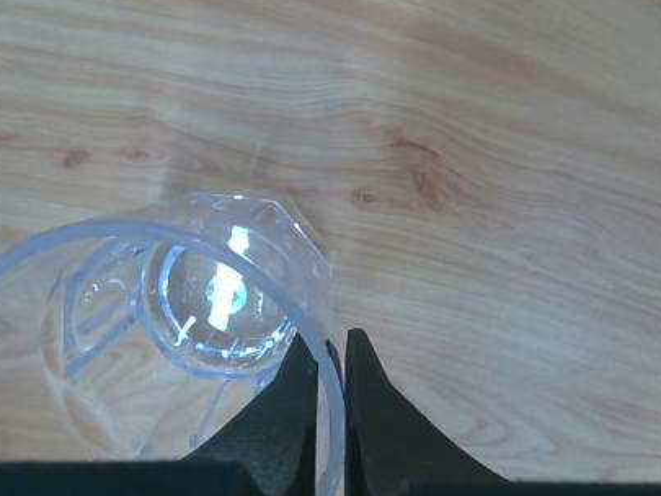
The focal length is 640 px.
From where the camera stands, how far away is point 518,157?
0.20m

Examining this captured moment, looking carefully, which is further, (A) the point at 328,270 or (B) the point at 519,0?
(A) the point at 328,270

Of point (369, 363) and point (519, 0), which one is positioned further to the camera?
point (519, 0)

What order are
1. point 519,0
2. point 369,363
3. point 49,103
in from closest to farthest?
point 369,363
point 519,0
point 49,103

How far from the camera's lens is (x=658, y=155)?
0.630 feet

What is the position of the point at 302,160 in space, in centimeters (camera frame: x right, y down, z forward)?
(-0.9, -2.8, 20.4)

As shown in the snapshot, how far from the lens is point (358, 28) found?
0.19 m

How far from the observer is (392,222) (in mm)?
206

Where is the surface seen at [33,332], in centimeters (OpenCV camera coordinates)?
(-10.3, 2.9, 22.1)

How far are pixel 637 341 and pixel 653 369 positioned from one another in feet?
0.04

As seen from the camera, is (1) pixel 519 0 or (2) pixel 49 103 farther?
(2) pixel 49 103

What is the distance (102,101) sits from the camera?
206mm

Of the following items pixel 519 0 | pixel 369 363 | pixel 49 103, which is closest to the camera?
pixel 369 363

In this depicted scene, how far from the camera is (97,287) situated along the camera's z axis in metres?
0.21

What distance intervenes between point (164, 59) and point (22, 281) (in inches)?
3.56

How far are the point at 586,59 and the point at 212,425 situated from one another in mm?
170

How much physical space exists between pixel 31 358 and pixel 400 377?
0.13m

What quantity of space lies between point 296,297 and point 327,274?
1.7cm

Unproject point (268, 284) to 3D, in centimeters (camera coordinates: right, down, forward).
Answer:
(-1.9, 1.1, 19.5)

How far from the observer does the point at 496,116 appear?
19.4 centimetres

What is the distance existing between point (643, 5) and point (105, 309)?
19.1 centimetres

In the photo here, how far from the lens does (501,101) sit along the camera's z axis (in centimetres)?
19.3

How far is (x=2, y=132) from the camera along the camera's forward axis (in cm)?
21.2
